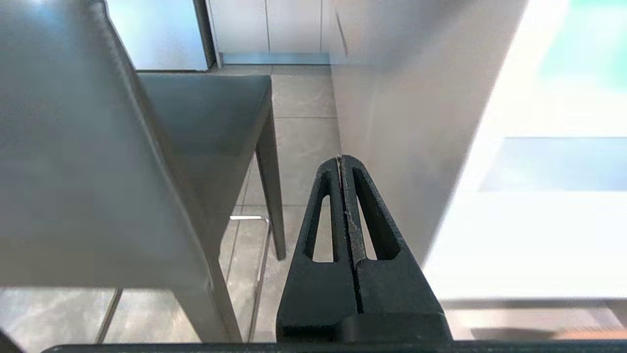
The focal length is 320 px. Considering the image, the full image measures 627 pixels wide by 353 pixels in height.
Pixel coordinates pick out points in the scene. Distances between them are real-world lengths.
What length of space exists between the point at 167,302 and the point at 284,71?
1565mm

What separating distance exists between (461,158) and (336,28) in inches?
54.77

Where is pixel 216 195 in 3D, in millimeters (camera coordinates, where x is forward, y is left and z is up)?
(353, 108, -21)

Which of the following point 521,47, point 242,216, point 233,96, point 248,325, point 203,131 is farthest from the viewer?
point 242,216

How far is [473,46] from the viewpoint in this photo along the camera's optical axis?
0.236 metres

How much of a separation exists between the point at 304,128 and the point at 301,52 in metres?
0.739

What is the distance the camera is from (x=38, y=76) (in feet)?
0.545

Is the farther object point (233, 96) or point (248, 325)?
point (248, 325)

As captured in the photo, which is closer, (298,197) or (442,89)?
(442,89)

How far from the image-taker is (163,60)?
1949 mm

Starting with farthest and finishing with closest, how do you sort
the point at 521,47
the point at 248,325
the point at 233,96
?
the point at 248,325 > the point at 233,96 > the point at 521,47

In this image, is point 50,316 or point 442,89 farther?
point 50,316

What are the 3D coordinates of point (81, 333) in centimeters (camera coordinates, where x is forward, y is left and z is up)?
(80.2, 59.2, -39.9)

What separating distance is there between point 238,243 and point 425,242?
78.6 centimetres

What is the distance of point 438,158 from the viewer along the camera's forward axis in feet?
0.980

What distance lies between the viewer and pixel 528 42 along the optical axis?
0.191m

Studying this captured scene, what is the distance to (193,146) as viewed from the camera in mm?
421

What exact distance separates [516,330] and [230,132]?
0.758 metres

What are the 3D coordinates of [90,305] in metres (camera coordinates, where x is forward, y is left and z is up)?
(0.855, 0.607, -0.350)

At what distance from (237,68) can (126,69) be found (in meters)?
2.009

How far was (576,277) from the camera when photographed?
0.405 meters

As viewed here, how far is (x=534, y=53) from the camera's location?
0.197m

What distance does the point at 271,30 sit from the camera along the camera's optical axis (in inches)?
76.37
